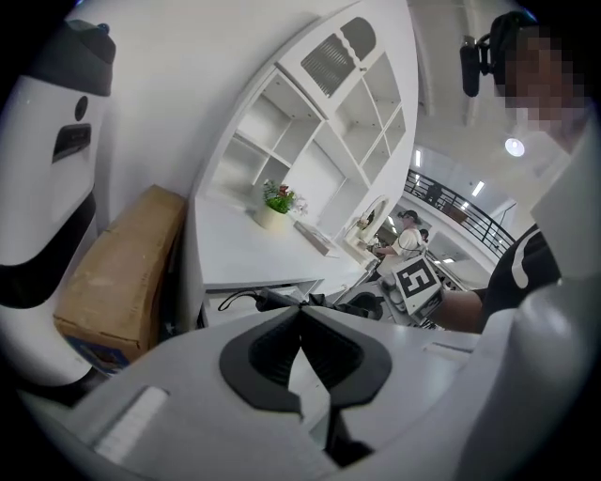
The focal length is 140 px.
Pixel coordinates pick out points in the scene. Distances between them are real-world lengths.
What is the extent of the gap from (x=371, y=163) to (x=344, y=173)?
0.832 ft

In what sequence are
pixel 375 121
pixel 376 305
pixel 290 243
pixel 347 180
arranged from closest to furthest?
pixel 376 305, pixel 290 243, pixel 375 121, pixel 347 180

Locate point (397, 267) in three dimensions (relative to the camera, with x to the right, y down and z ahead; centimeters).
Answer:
(17.7, 5.2, 22.6)

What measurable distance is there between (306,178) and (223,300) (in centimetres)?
89.4

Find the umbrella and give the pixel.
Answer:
[277, 301]

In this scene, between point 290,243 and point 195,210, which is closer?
point 195,210

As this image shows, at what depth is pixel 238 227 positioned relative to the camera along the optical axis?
0.415 m

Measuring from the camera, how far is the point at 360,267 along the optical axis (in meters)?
0.956

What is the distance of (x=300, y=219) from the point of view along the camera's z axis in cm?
114.7

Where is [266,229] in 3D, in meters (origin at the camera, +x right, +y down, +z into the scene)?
(-0.131, -0.034, 0.532)

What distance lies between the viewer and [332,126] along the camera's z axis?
53.9 cm

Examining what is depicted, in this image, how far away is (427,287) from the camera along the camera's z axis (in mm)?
160

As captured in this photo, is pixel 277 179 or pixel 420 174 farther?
pixel 420 174

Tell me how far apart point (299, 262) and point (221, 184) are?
1.874 ft

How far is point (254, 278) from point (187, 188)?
0.603 meters

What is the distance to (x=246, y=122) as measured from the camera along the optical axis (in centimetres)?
53.1

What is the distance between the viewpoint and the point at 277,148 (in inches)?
25.98

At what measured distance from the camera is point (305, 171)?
0.909 meters
